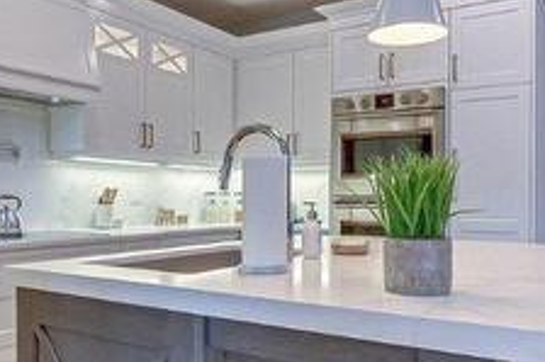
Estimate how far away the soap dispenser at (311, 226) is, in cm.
172.7
